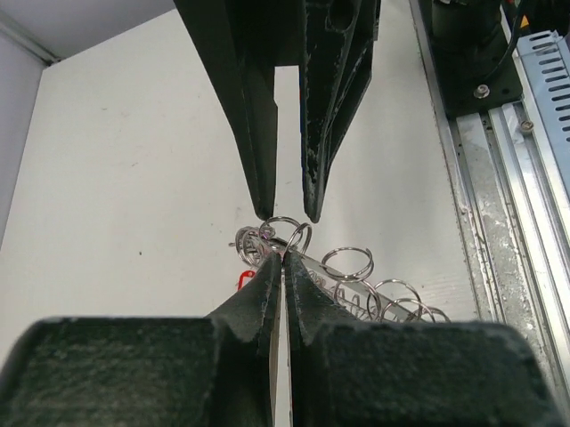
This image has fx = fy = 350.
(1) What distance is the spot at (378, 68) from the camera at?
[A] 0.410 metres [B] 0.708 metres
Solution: [A] 0.410 metres
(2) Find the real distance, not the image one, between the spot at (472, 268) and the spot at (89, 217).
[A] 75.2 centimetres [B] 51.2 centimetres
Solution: [B] 51.2 centimetres
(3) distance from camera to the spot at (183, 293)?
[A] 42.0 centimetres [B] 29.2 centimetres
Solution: [A] 42.0 centimetres
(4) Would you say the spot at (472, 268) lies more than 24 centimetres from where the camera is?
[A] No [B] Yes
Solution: [B] Yes
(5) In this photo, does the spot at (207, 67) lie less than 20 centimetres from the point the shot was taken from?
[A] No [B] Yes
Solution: [B] Yes
